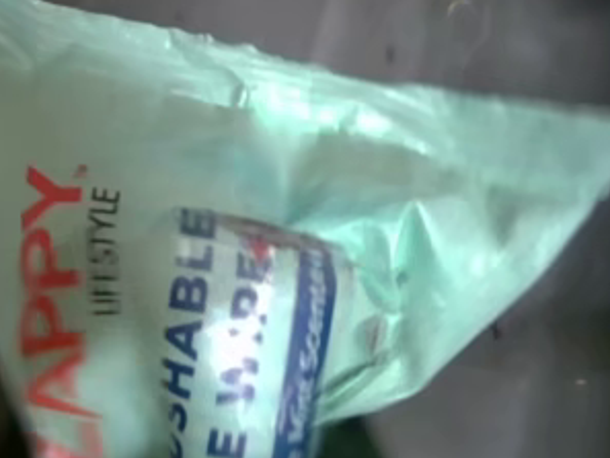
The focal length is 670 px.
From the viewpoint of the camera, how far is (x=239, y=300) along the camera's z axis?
0.069 m

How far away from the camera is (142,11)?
111 mm

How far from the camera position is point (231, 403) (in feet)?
0.228

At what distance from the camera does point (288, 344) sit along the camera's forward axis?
7.2cm

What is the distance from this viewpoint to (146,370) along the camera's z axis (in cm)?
6.9

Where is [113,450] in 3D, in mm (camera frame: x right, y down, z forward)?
(-20, 23, 68)

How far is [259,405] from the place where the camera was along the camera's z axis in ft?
0.232

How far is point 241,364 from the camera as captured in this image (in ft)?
0.228

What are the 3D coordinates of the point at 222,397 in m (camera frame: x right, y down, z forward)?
(-0.009, 0.017, 0.069)

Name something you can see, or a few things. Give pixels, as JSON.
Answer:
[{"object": "pale green wipes packet", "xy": [210, 218]}]

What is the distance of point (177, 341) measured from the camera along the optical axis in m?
0.068
